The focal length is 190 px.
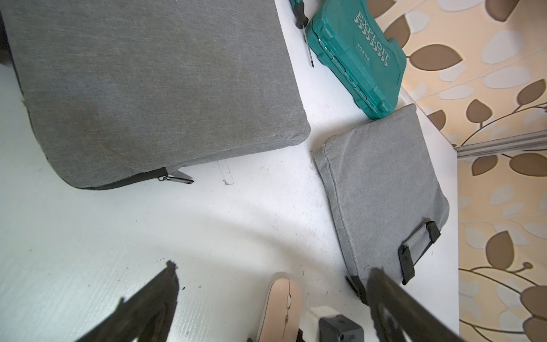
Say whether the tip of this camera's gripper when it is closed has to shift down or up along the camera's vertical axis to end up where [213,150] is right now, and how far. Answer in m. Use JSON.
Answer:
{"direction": "up", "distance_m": 0.071}

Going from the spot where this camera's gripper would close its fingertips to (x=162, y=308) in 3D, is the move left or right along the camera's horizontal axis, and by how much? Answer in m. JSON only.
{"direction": "left", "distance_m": 0.048}

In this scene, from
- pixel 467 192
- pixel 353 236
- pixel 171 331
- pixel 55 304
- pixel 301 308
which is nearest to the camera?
pixel 55 304

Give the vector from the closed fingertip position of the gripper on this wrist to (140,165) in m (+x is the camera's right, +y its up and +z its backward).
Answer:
(-0.123, 0.055, -0.083)

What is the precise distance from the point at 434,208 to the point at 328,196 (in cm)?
33.9

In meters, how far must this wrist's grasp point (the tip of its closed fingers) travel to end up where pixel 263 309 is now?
0.210

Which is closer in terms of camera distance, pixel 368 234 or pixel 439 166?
pixel 368 234

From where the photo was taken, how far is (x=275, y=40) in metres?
0.288

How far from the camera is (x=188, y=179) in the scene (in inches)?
9.12

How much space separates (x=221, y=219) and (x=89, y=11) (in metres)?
0.229

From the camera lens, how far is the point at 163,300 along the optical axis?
0.082 m

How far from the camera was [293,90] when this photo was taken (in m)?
0.296

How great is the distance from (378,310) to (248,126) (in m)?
0.207

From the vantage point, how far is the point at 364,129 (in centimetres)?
36.9

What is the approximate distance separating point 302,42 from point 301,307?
424 millimetres

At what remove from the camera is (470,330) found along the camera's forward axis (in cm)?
56.2

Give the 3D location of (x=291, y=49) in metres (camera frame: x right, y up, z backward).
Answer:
(0.034, 0.206, -0.348)

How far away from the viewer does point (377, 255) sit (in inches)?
13.56

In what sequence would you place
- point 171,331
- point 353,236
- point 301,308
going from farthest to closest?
point 353,236, point 301,308, point 171,331

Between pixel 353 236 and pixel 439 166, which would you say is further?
pixel 439 166

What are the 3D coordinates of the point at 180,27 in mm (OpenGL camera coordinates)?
(-103, 149, -213)

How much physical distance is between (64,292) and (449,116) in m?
0.940

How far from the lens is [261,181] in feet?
0.933

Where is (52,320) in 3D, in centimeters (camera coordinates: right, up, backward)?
(-19.3, -12.4, -16.7)

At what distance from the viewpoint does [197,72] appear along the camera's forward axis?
0.216 metres

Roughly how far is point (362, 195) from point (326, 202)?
6.4 cm

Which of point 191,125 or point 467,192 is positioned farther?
point 467,192
